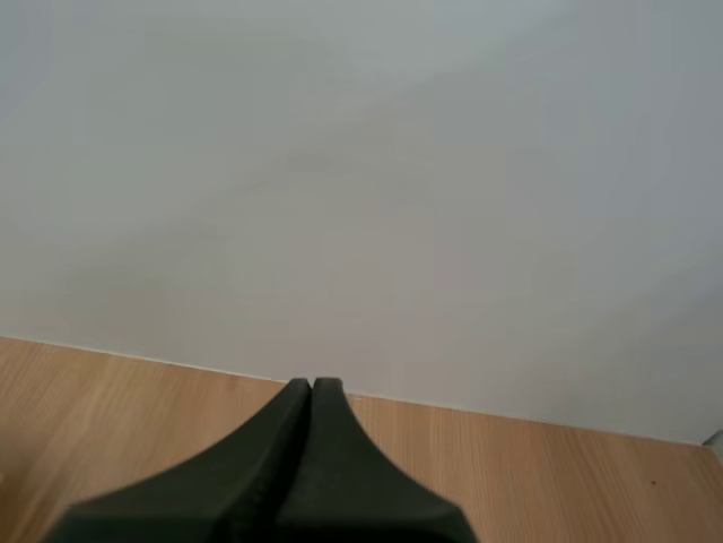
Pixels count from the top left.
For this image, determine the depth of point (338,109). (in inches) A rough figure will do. 11 inches.
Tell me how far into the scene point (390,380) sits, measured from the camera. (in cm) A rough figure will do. 46 centimetres.
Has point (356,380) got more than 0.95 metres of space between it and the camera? No.
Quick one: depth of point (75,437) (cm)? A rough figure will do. 40 centimetres.
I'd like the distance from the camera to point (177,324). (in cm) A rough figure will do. 43 centimetres.
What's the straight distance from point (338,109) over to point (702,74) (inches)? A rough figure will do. 8 inches.
